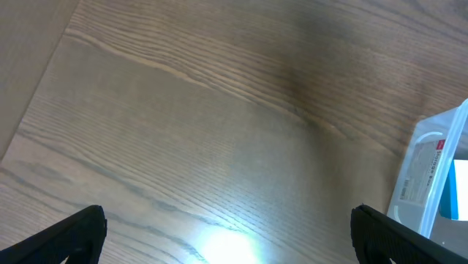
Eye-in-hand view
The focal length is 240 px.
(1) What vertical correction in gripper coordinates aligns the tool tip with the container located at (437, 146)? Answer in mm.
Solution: Go 70 millimetres down.
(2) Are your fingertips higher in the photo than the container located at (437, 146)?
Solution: No.
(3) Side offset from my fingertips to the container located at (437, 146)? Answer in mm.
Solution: I'd say 249 millimetres to the right.
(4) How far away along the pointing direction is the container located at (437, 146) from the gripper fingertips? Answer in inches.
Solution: Around 7.2 inches forward.
